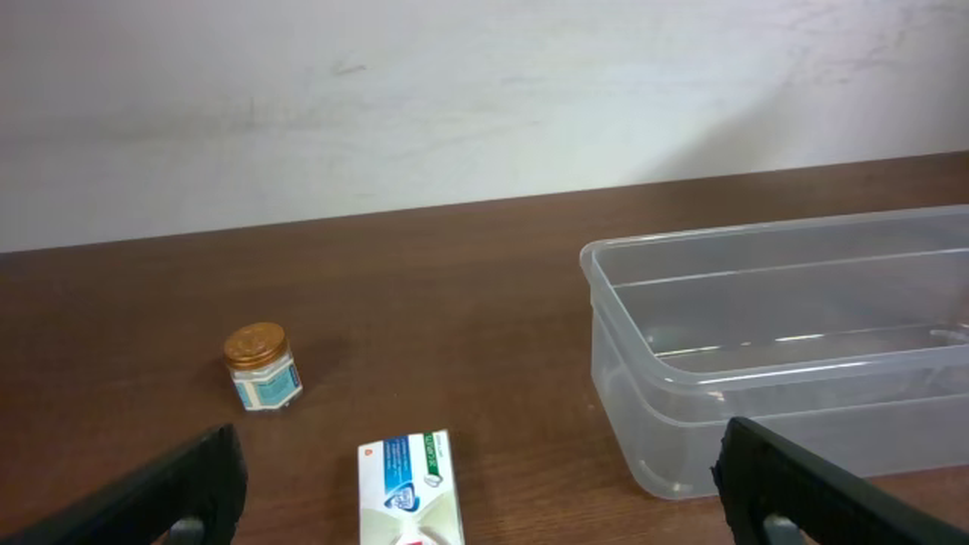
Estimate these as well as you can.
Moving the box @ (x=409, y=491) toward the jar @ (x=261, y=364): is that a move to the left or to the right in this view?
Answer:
left
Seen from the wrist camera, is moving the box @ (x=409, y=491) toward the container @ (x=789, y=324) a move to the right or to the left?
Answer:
right
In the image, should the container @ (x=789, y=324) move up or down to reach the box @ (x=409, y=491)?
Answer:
down
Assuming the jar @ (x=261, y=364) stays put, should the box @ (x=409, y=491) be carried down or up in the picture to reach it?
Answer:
up
